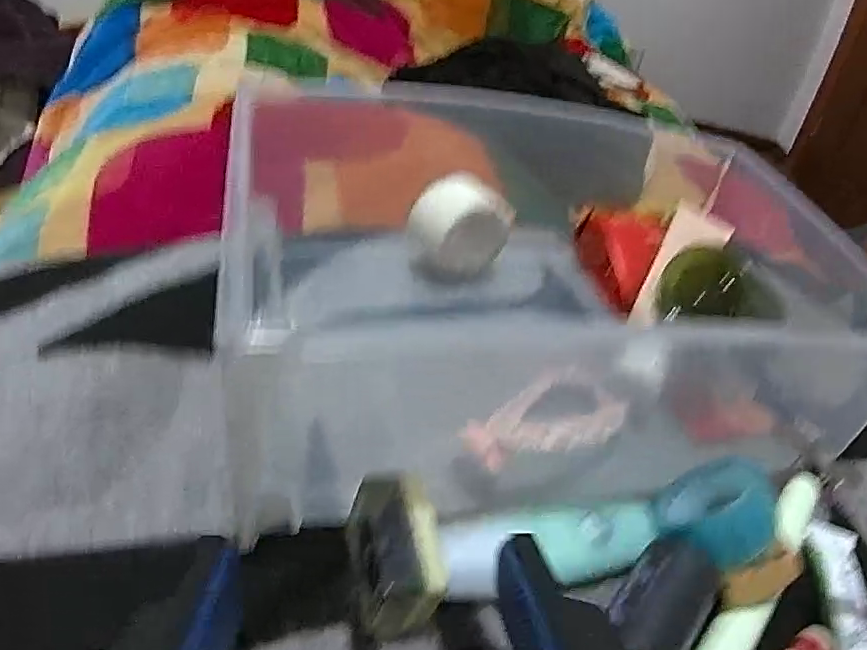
| grip width for the white tape roll located at (459, 231) | 4.4 cm |
| farthest of the teal tape roll located at (721, 513) and the white tape roll located at (459, 231) | the white tape roll |
| direct distance the mint tube located at (600, 543)–the green can located at (710, 286) | 10.9 cm |
| farther target (the green can located at (710, 286), the mint tube located at (600, 543)) | the green can |
| the small yellow-green tin located at (396, 564) depth | 14.1 cm |
